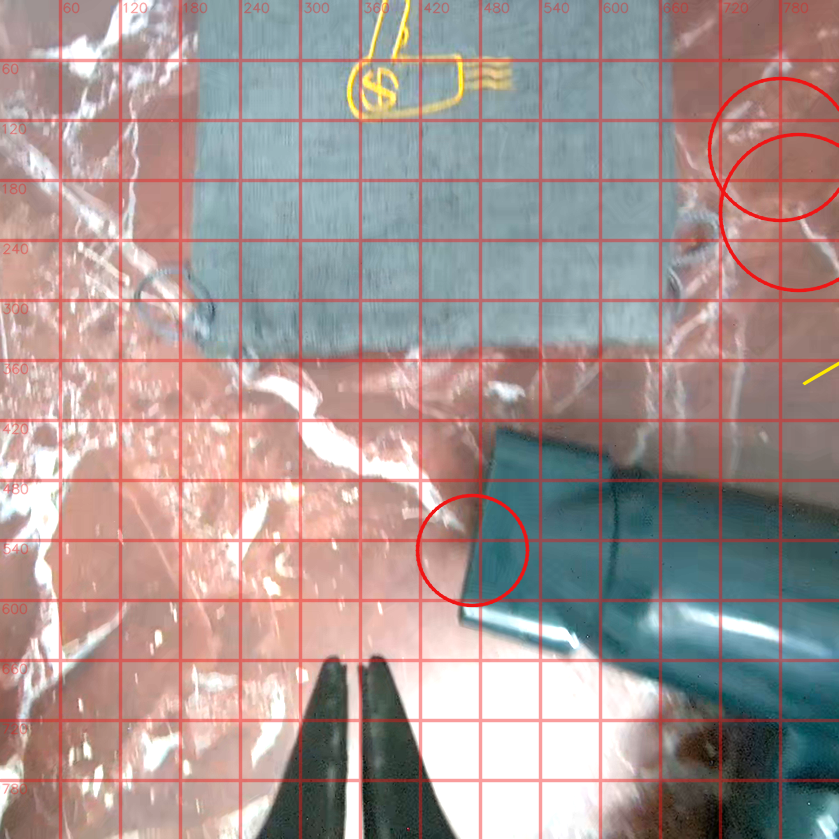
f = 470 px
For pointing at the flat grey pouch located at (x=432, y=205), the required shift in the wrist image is up.
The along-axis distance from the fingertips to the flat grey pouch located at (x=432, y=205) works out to 16.2 cm.
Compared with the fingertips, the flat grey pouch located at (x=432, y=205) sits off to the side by 3.4 cm right.
